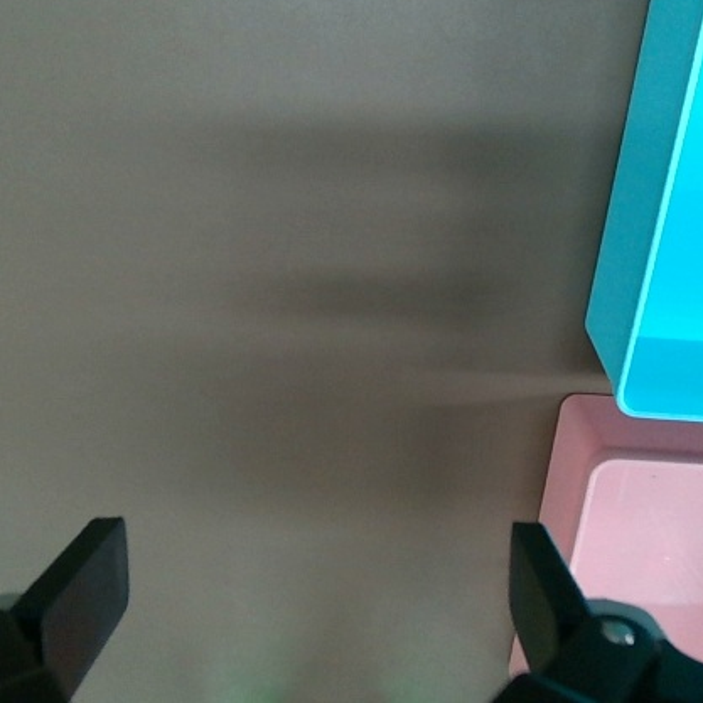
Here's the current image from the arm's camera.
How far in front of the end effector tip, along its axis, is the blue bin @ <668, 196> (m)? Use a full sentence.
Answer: Measured along the approach axis, the fingertips are short of the blue bin @ <668, 196> by 0.19 meters.
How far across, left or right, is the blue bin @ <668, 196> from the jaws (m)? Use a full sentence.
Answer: For the fingers to line up with the blue bin @ <668, 196>, the hand should shift 0.17 meters right.
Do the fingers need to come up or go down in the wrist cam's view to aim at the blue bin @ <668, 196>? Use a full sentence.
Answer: In the gripper's camera frame, the direction toward the blue bin @ <668, 196> is up.
